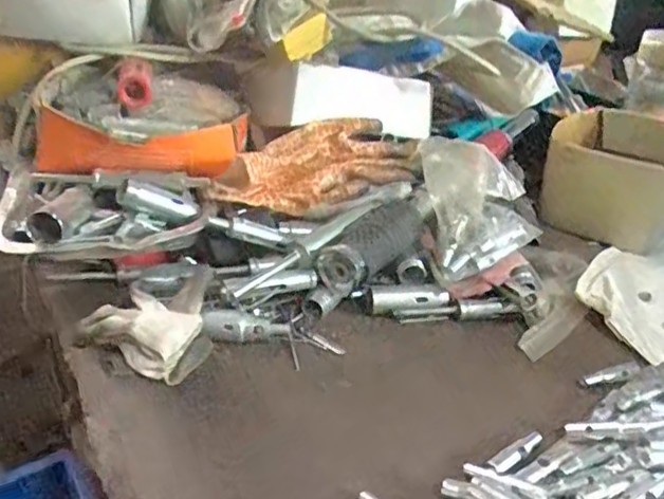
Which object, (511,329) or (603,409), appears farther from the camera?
(511,329)

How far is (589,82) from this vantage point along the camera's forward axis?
110.5cm

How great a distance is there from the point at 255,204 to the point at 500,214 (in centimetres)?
22.7

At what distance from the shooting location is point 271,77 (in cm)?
65.4

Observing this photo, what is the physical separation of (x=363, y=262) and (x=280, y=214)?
11.2 cm

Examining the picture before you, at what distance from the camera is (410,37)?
0.623 metres

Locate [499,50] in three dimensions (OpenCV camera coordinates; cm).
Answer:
(17.8, -21.1, 66.6)

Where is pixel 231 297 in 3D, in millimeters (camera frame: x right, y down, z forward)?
(-78, 37, 483)

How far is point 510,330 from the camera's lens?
1.752ft

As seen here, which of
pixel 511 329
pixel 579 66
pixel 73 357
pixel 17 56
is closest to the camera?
pixel 73 357

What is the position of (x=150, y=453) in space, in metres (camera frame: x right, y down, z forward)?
(-0.115, 0.129, 0.399)

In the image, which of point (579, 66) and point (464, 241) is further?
point (579, 66)

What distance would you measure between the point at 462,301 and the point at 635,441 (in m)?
0.178

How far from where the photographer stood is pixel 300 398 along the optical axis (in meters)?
0.464

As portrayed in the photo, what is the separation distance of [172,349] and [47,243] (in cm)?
14.1

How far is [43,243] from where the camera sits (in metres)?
0.485

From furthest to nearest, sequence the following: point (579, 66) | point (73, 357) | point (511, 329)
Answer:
point (579, 66) > point (511, 329) > point (73, 357)

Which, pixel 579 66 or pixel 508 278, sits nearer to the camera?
pixel 508 278

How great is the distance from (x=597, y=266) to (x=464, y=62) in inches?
10.01

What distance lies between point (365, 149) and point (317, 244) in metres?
0.134

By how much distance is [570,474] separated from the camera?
1.324ft

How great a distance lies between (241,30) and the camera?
639 mm

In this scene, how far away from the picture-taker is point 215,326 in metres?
0.482
